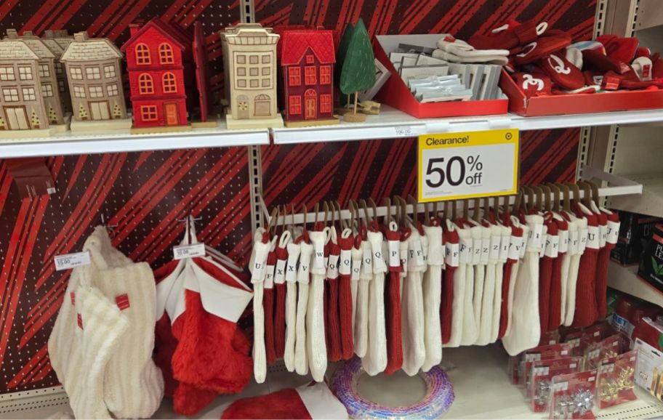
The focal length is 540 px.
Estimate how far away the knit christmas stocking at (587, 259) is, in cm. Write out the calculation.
Endpoints: (584, 205), (584, 327)
Physical size: about 38.1 cm
Apparent size = 327 - 205 = 122 px
Distance from the camera = focal length * physical size / apparent size = 540 * 38.1 / 122 = 168.6 cm
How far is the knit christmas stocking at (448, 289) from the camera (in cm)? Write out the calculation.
Endpoints: (452, 222), (447, 344)
Physical size: about 35.9 cm
Apparent size = sqrt((452 - 447)^2 + (344 - 222)^2) = 122 px
Distance from the camera = focal length * physical size / apparent size = 540 * 35.9 / 122 = 158.9 cm
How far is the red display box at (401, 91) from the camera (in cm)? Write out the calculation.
Endpoints: (382, 103), (505, 98)
Physical size: about 32.9 cm
Apparent size = sqrt((505 - 382)^2 + (103 - 98)^2) = 123 px
Distance from the camera = focal length * physical size / apparent size = 540 * 32.9 / 123 = 144.4 cm
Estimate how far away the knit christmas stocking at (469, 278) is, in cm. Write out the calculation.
Endpoints: (470, 227), (470, 344)
Physical size: about 35.0 cm
Apparent size = 344 - 227 = 117 px
Distance from the camera = focal length * physical size / apparent size = 540 * 35.0 / 117 = 161.5 cm
